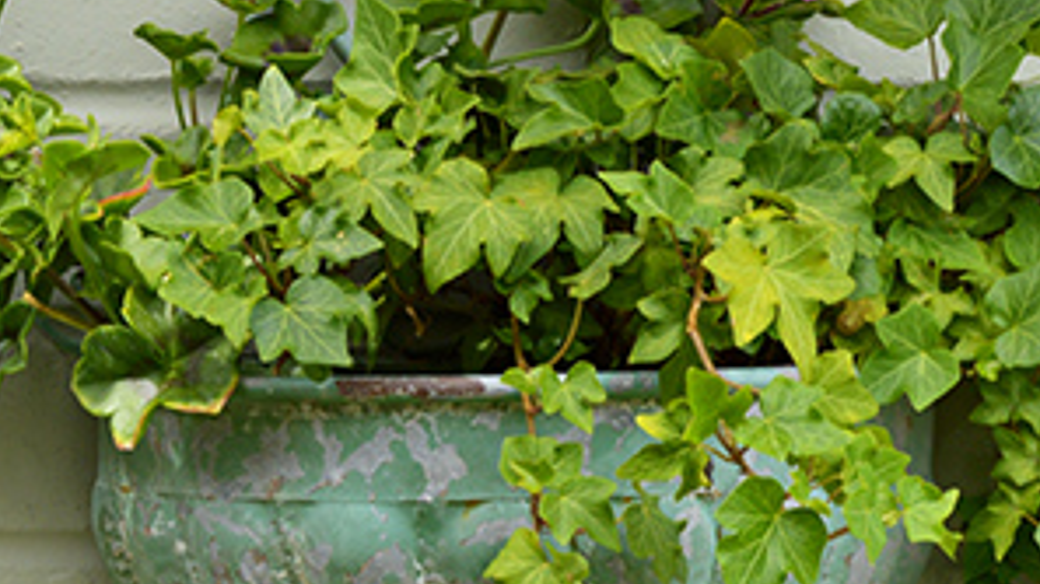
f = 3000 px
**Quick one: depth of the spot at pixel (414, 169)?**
851 mm.

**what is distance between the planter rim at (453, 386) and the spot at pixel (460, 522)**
39 mm.

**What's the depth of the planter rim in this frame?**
843 mm.

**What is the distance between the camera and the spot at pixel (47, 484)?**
950 mm.

